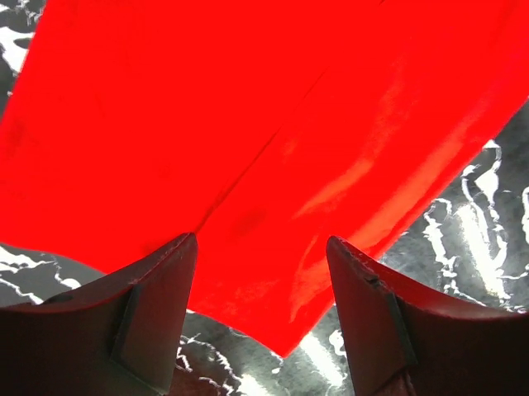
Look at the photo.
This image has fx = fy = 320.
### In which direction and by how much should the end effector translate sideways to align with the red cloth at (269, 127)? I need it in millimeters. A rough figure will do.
3 millimeters right

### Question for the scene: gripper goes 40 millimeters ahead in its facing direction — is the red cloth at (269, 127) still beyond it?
Yes

